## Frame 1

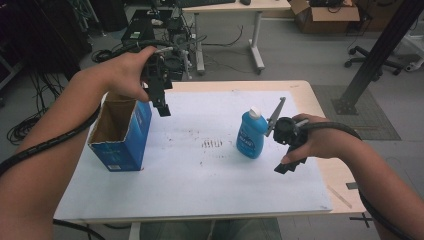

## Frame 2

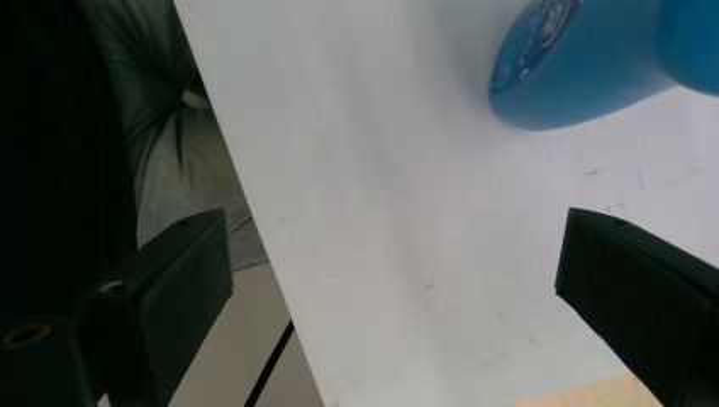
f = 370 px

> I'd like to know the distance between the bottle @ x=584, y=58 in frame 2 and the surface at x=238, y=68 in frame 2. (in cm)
19.6
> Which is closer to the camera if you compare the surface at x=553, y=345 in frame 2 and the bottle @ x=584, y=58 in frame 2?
bottle @ x=584, y=58 in frame 2
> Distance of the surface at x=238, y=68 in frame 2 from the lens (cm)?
24.1
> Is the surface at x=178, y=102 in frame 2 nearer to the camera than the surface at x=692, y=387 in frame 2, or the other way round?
surface at x=692, y=387 in frame 2
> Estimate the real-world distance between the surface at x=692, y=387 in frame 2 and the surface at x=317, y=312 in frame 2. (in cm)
21.7
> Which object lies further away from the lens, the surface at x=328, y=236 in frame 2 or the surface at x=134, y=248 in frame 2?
surface at x=134, y=248 in frame 2
